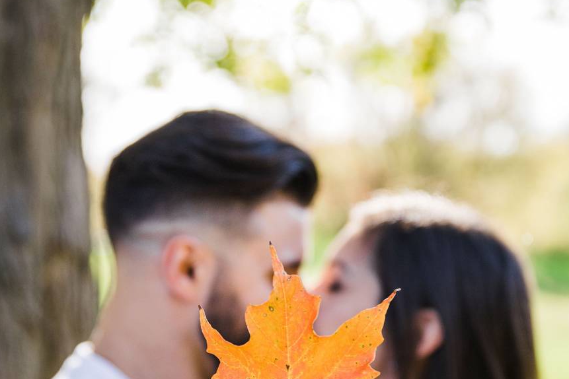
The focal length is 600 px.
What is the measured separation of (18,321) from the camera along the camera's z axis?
268 centimetres

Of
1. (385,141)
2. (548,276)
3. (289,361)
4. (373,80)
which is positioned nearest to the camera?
(289,361)

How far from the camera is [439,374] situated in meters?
2.02

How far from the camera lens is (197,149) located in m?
1.84

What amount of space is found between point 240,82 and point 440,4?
189 centimetres

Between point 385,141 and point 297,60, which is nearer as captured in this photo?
point 297,60

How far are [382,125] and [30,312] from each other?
35.6 ft

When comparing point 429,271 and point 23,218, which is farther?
point 23,218

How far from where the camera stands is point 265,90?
5081 mm

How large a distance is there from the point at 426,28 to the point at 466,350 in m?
2.48

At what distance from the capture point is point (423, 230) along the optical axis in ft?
6.91

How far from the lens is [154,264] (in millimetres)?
1745

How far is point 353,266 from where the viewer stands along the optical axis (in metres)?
2.06

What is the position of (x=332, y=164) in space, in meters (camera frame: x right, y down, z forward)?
(1.01, -0.53, 12.59)

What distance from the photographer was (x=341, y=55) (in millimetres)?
5073

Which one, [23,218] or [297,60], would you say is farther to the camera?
[297,60]

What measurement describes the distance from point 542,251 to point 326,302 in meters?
17.7

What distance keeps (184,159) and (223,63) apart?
2.80 meters

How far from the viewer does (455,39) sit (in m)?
4.02

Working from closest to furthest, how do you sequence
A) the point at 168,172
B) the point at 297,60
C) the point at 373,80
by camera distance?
the point at 168,172
the point at 297,60
the point at 373,80

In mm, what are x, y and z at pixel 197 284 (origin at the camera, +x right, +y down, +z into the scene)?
(-249, 273, 1734)

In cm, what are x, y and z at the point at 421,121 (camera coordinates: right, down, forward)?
(306, -151, 1332)

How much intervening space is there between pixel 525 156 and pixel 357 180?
4.19 m
